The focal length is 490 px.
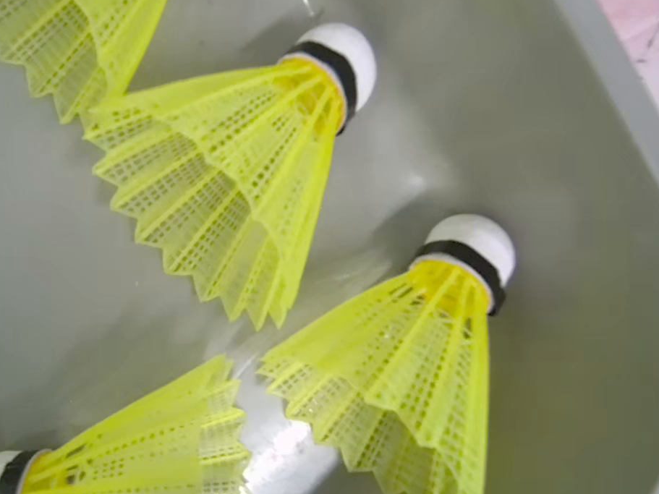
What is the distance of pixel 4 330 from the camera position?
0.414 ft

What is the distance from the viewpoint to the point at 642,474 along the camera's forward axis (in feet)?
0.419

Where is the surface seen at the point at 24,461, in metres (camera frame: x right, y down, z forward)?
(-0.080, 0.053, 0.112)

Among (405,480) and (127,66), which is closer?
(127,66)

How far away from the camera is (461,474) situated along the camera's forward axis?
0.117m

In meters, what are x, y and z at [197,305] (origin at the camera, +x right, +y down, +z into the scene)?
(-0.041, 0.017, 0.145)

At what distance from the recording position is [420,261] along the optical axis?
15.4 cm

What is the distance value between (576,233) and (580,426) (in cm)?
4.7

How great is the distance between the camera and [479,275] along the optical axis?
14.8cm

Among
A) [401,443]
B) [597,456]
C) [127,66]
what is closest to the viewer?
[127,66]

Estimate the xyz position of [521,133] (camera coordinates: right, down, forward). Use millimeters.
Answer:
(47, -26, 139)

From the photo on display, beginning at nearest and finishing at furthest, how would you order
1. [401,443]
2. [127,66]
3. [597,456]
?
[127,66]
[597,456]
[401,443]

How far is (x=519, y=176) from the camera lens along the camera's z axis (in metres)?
0.147

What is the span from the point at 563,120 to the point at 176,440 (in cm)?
11.9

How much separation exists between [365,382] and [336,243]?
58 mm

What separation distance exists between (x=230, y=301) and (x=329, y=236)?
0.127 feet

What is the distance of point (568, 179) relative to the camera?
137 mm

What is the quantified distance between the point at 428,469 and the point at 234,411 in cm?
5.9

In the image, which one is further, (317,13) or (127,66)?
(317,13)

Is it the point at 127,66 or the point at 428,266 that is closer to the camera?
the point at 127,66

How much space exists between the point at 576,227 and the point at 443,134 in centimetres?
4.2

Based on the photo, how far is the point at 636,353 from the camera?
0.138m

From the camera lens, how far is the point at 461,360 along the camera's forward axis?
0.126 m
